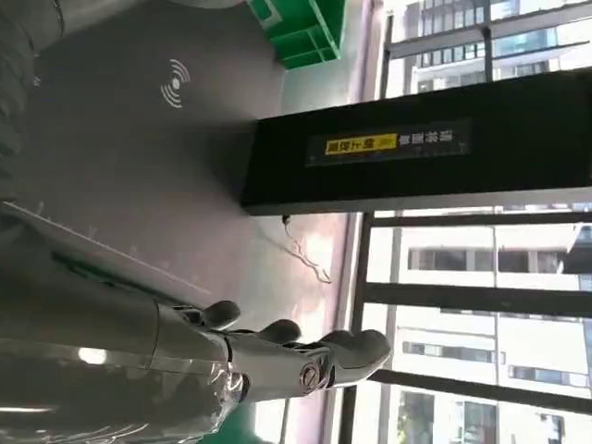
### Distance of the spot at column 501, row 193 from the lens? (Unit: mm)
roughly 433 millimeters

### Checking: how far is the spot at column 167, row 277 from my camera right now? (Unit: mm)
roughly 440 millimeters

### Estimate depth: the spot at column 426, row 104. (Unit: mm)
roughly 504 millimeters

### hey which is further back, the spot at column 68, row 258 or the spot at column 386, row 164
the spot at column 386, row 164

